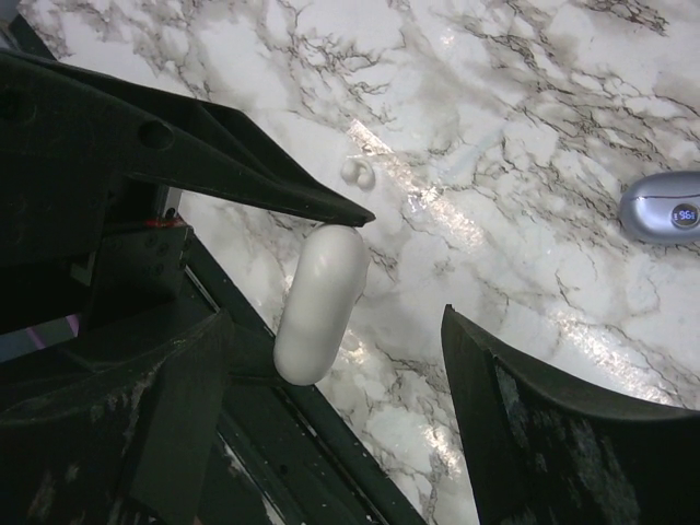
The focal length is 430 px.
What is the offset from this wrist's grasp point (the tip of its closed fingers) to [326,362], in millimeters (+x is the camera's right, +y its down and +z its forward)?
(-4, 17, 13)

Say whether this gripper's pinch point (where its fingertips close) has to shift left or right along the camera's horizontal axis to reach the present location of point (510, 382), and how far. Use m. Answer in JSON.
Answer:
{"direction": "right", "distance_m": 0.037}

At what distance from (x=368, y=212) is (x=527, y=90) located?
0.244m

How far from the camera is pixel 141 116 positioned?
119 mm

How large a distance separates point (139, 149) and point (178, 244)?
7.7 cm

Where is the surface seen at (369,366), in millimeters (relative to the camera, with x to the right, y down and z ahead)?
(13, 81, 343)

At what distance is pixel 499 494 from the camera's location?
9.2cm

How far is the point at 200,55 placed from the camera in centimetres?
41.9

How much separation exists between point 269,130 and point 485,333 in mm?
327

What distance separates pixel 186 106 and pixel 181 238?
0.062 meters

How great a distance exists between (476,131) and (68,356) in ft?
1.009

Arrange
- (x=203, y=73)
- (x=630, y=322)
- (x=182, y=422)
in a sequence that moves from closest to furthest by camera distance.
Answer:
(x=182, y=422) → (x=630, y=322) → (x=203, y=73)

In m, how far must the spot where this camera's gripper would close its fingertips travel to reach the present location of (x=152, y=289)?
0.093

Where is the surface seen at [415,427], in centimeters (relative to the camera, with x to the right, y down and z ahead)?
(4.8, 12.4, 32.8)

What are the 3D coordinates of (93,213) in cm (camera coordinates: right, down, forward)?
(-8.8, -1.7, 14.5)

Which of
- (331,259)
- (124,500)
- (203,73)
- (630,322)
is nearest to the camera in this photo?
(124,500)

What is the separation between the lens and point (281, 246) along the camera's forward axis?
0.374 m

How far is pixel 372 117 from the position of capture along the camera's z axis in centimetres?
36.4

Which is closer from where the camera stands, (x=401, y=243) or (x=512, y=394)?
(x=512, y=394)

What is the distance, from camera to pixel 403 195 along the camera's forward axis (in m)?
0.350

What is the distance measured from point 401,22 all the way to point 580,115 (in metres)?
0.167

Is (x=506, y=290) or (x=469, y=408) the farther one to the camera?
(x=506, y=290)

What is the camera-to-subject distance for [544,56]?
332mm

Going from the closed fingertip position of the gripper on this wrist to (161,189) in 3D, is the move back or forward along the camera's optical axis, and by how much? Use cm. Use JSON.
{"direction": "forward", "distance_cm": 3.3}

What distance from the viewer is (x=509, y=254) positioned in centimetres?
32.4

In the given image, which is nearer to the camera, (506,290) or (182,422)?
(182,422)

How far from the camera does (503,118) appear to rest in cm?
33.6
